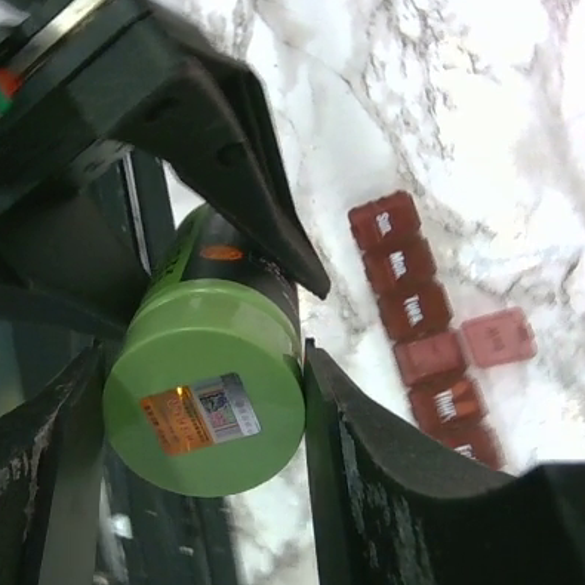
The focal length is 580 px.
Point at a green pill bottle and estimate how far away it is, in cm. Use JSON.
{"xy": [205, 403], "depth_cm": 13.6}
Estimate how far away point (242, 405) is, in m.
0.135
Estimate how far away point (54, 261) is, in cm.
17.1
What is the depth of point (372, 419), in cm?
9.5
